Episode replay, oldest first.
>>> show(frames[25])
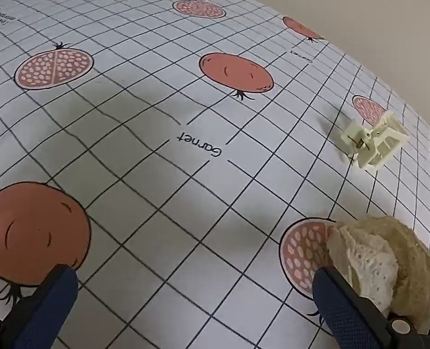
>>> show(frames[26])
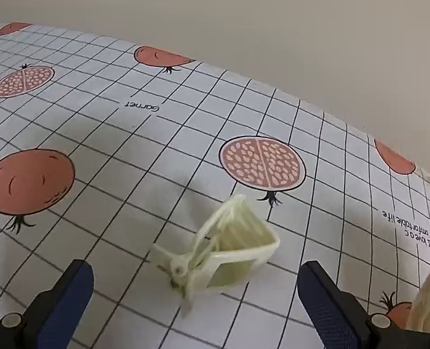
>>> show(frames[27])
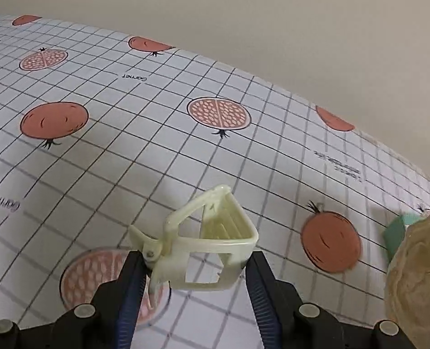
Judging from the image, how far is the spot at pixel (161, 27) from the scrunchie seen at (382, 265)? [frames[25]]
0.289 metres

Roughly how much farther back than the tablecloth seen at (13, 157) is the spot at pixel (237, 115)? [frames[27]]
0.110 metres

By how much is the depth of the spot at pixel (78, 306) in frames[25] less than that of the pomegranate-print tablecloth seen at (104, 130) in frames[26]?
0.092 metres

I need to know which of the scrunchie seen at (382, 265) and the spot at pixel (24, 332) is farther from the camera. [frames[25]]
the scrunchie seen at (382, 265)

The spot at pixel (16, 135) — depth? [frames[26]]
0.180 metres

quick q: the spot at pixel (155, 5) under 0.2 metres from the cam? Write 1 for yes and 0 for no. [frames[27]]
0

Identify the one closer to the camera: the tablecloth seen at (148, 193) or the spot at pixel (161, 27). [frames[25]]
the tablecloth seen at (148, 193)

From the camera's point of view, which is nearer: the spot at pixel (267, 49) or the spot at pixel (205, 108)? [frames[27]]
the spot at pixel (205, 108)

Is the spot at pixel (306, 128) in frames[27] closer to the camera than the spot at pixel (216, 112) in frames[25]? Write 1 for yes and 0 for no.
0

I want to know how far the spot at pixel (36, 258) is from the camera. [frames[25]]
0.115 metres

